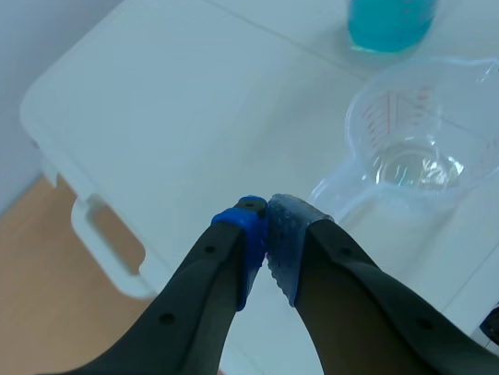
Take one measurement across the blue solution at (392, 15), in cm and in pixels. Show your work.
Actual size ≈ 7.6 cm
Endpoints: (349, 15), (433, 15)
Size in pixels = 433 − 349 = 84 px
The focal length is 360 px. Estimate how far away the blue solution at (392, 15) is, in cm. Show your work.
Depth = focal length × actual size ÷ size in pixels = 360 × 7.6 ÷ 84 = 32.6 cm
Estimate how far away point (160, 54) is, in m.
0.45
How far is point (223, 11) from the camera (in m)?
0.45
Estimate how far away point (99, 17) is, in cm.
63.3
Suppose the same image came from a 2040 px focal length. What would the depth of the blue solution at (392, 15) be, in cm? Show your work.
Depth = focal length × actual size ÷ size in pixels = 2040 × 7.6 ÷ 84 = 184.6 cm
